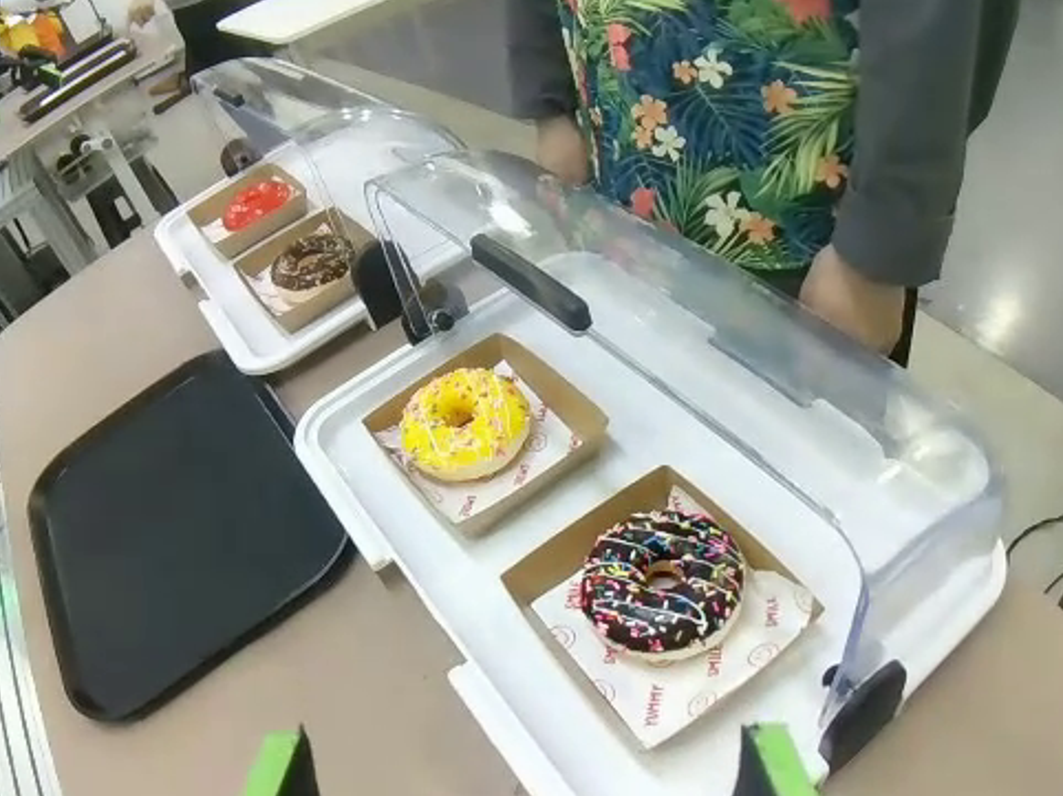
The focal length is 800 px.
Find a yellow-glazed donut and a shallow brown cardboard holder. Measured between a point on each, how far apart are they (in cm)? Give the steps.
Yellow-glazed donut: at (466, 422), depth ~ 57.9 cm
Shallow brown cardboard holder: at (497, 349), depth ~ 61.3 cm
Offset in the image plane ~ 6.5 cm
Depth offset = 61.3 - 57.9 = 3.4 cm
Distance = sqrt(offset in the image plane**2 + depth offset**2) = sqrt(6.5**2 + 3.4**2) = 7.3 cm
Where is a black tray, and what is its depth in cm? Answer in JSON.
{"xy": [181, 525], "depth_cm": 62.2}
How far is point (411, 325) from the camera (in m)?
0.621
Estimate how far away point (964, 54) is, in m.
0.398
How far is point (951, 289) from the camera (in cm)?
166.5
